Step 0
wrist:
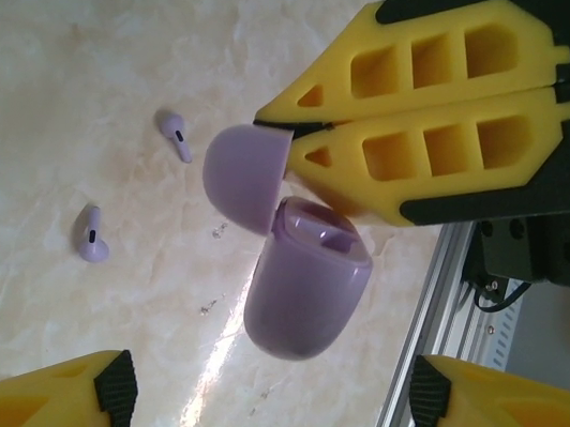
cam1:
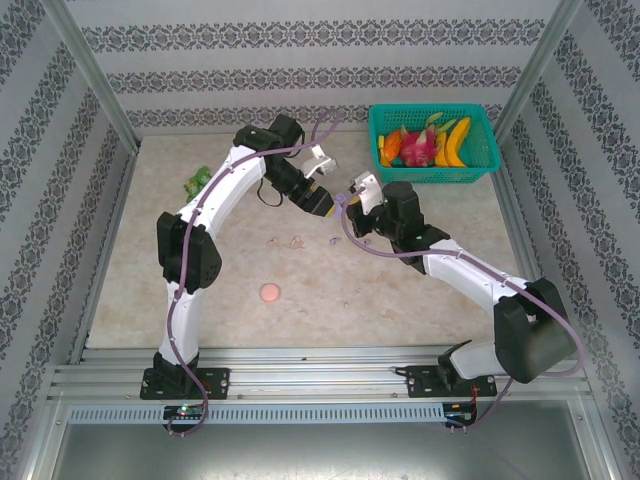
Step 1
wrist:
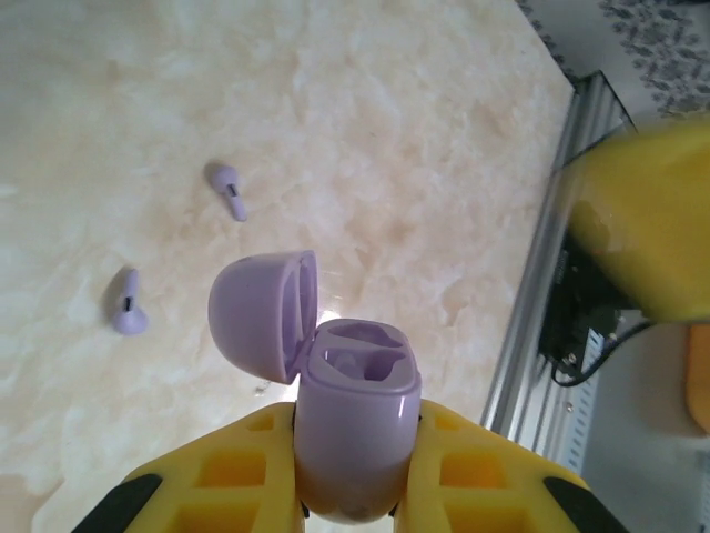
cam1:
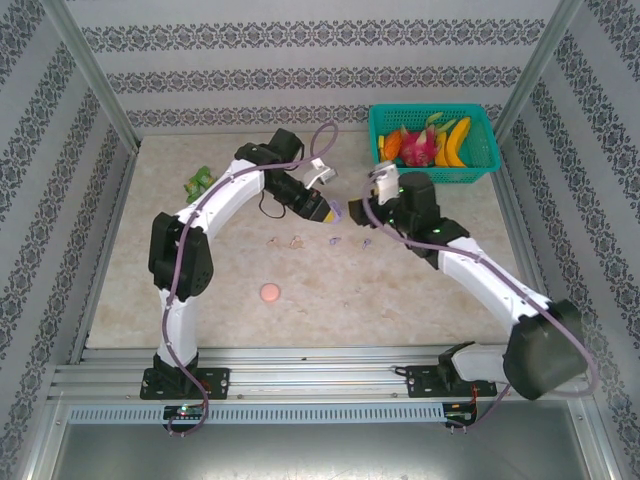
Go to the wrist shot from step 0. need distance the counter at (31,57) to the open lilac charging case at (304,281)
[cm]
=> 24.2
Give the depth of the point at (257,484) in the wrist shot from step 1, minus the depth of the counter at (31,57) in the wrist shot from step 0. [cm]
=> -17.0
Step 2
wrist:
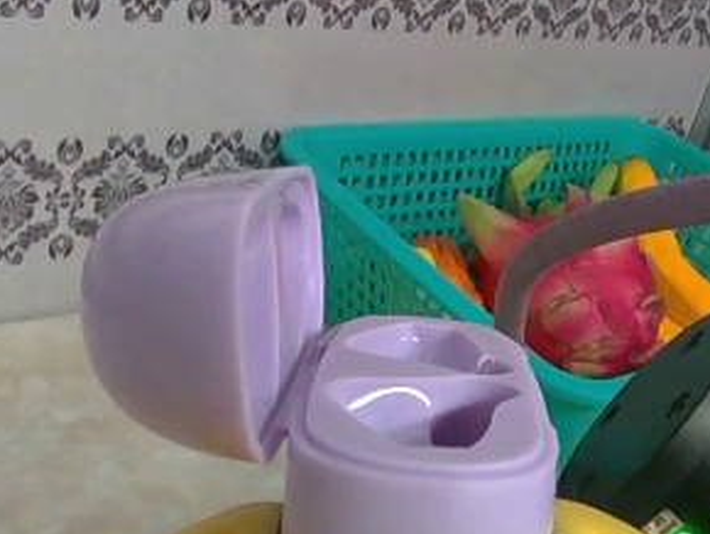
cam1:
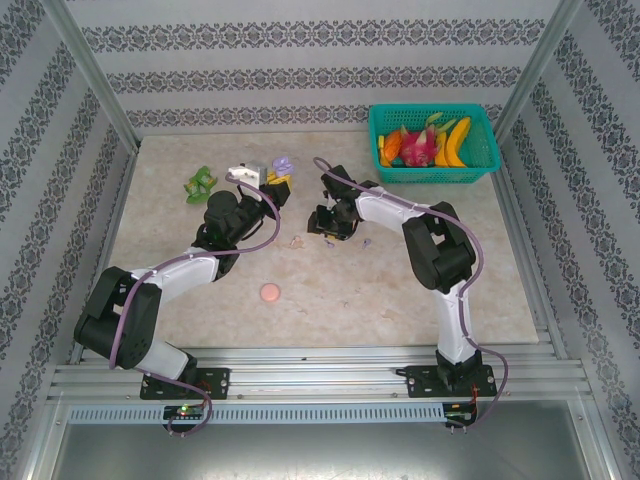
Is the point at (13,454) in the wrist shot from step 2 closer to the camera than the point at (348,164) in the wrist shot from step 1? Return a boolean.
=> false
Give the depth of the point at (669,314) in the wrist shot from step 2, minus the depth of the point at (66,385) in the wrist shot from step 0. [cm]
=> 52.7
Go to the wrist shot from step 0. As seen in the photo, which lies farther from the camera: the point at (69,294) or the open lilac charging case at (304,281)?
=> point at (69,294)
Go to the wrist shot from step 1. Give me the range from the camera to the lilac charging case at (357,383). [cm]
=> 7.0
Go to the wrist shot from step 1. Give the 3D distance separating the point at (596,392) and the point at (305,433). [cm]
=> 51.4
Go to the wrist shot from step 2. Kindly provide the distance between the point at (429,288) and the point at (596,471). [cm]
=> 25.2
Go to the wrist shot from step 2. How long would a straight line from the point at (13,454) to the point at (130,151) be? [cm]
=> 16.6
